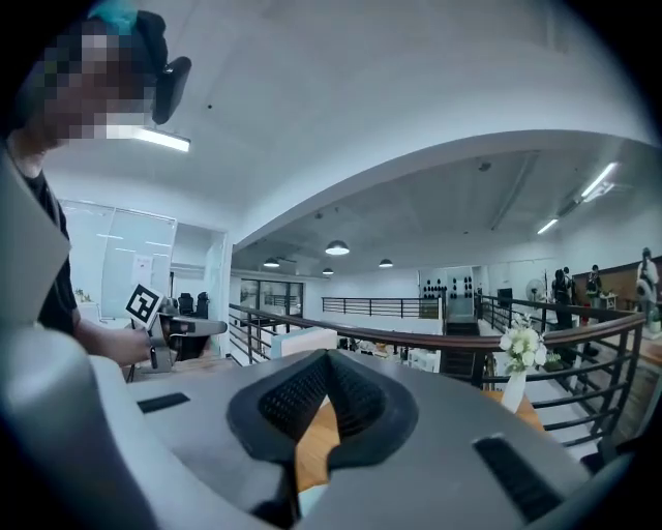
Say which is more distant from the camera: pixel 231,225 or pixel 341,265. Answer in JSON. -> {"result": "pixel 341,265"}
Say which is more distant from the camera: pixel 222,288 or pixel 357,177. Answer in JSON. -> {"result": "pixel 222,288"}
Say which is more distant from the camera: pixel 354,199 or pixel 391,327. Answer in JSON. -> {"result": "pixel 391,327"}
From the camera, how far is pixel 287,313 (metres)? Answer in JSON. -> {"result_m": 6.92}
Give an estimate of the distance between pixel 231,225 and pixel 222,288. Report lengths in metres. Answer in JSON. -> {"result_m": 1.19}
